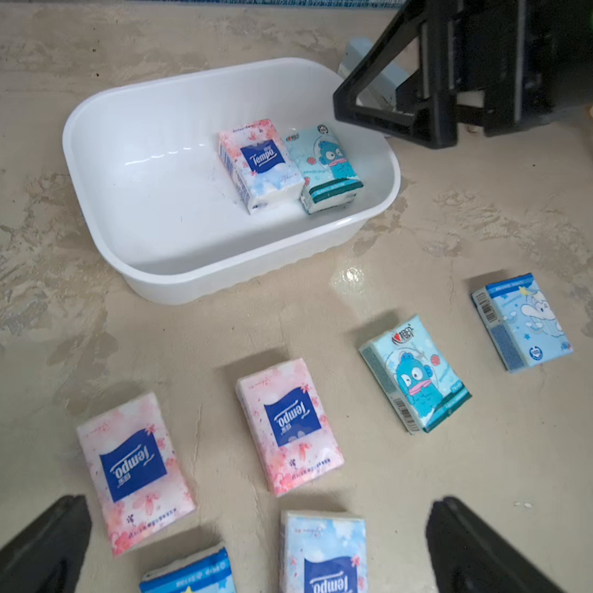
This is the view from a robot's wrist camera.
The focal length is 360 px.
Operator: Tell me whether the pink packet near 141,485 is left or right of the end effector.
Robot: left
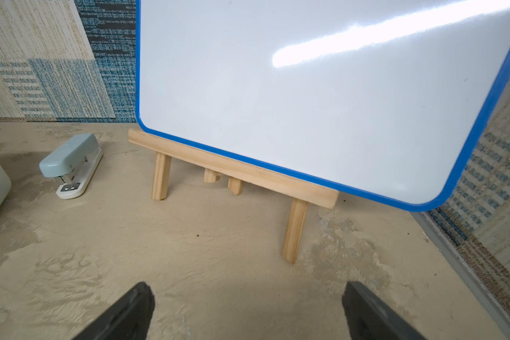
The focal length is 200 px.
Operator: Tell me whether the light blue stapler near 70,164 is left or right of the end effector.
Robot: left
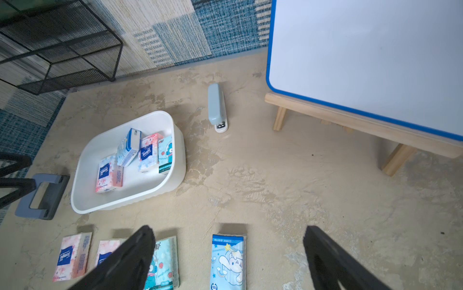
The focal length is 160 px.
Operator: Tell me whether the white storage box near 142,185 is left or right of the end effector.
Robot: left
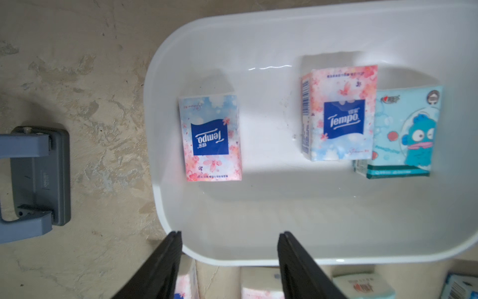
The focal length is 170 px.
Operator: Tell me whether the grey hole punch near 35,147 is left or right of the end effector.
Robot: left
